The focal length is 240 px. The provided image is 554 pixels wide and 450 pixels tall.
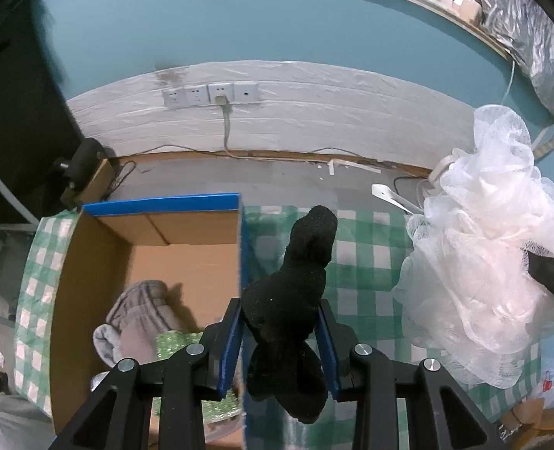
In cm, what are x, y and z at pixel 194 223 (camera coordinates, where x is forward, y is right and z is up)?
(27.8, -10.1, 0.2)

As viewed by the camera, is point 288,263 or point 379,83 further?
point 379,83

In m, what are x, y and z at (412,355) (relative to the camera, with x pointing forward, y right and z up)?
(0.252, 0.190, -0.178)

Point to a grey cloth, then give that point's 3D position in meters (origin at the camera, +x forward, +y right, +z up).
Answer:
(140,323), at (0.216, -0.153, -0.107)

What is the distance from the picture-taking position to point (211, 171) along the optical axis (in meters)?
0.889

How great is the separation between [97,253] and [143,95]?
2.246 feet

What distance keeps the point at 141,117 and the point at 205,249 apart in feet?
2.464

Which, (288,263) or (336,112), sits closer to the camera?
(288,263)

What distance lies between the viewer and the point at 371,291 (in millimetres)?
296

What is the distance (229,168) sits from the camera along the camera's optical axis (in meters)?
0.899

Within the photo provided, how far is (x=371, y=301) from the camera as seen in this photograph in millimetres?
290

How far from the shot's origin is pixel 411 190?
880 millimetres

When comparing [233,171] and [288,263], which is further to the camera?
[233,171]

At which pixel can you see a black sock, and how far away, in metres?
(294, 300), 0.099 metres

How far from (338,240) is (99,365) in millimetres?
391

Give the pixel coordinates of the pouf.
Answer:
(486, 277)

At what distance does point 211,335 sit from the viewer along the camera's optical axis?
0.087 metres

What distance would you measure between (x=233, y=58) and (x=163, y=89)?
0.272 m

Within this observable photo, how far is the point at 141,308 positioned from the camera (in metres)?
0.226

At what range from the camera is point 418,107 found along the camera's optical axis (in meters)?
0.651
